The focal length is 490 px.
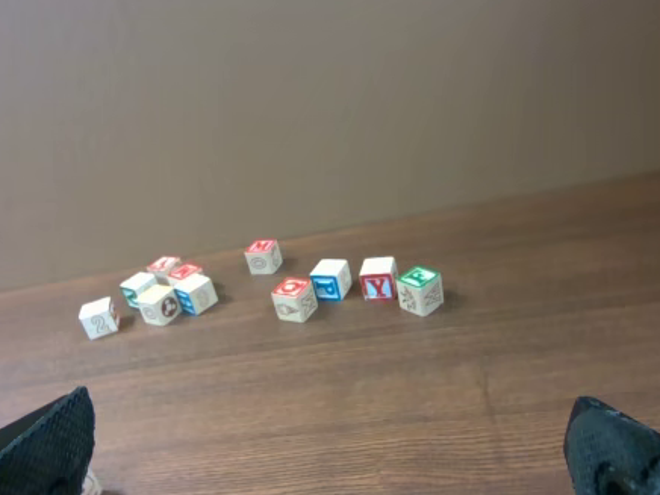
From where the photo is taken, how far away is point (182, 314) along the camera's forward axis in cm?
52.4

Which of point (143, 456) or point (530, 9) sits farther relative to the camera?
point (530, 9)

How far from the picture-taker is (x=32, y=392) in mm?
454

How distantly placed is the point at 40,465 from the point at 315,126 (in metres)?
0.53

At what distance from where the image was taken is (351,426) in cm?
33.9

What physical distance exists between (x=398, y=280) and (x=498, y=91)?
269 mm

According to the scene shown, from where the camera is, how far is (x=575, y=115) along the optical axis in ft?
1.84

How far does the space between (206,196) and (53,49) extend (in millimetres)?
234

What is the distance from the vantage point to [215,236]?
2.114ft

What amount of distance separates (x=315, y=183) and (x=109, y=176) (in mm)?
258

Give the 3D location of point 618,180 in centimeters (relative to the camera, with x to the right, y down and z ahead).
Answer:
(34.6, -8.0, 58.5)

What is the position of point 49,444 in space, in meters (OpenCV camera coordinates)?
(-0.046, 0.032, 0.081)

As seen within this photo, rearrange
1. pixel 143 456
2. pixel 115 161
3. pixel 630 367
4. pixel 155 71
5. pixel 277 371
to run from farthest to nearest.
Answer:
pixel 115 161 > pixel 155 71 > pixel 277 371 > pixel 143 456 > pixel 630 367

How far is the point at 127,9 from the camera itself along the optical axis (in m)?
0.52

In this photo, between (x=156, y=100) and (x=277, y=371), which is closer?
(x=277, y=371)

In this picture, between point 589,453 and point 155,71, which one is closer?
point 589,453

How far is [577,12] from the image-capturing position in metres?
0.51

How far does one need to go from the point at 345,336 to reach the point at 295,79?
300 millimetres

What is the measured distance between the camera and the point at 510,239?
1.690 feet

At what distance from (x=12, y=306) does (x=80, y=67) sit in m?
0.32

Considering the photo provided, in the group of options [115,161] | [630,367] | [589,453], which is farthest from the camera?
[115,161]

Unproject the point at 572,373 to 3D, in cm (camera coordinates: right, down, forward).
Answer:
(16.8, 8.7, 33.8)

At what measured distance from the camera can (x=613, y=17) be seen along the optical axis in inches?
20.25
